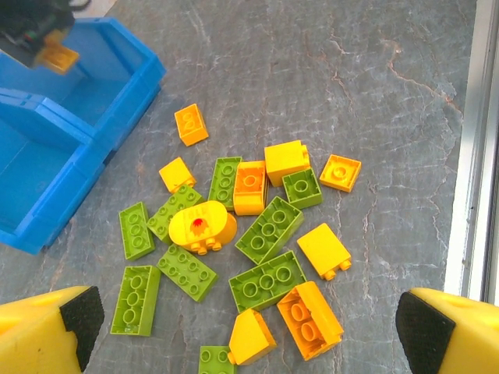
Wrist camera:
Of the gripper's right or left sides in the wrist camera view, which one lacks the binned orange brick at (191, 126)?
A) right B) left
A)
To slide the long green brick at (277, 222) away from the binned orange brick at (191, 126), which way do I push it, left or right, from the camera's view?
A) right B) left
A)
